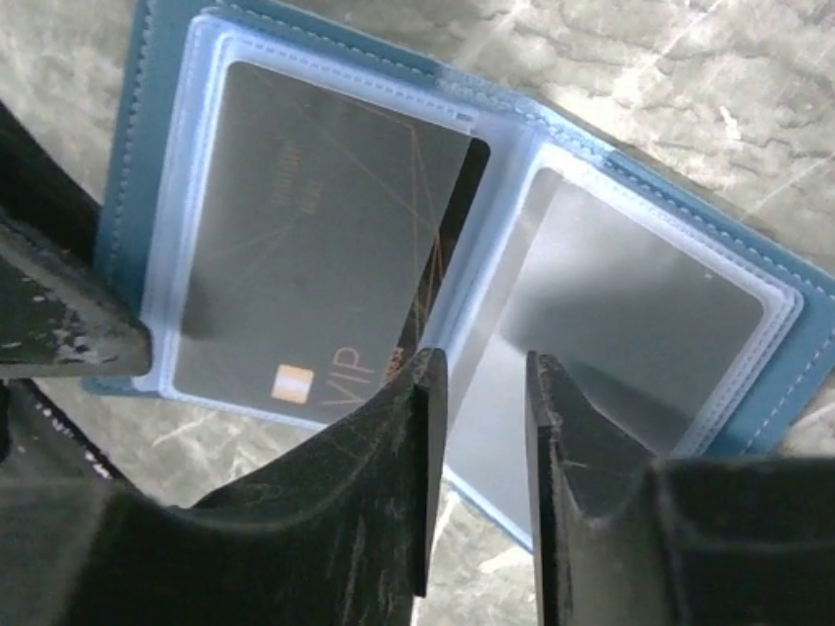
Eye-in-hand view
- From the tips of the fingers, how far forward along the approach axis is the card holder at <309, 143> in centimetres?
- 3.1 centimeters
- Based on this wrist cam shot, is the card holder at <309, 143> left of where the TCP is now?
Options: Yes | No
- Yes
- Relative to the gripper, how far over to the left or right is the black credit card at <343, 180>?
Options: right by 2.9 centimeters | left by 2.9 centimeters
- left by 2.9 centimeters
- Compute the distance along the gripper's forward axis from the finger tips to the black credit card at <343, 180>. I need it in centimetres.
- 2.8 centimeters
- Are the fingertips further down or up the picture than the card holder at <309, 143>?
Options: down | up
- down
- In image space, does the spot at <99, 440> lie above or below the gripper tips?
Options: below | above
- below
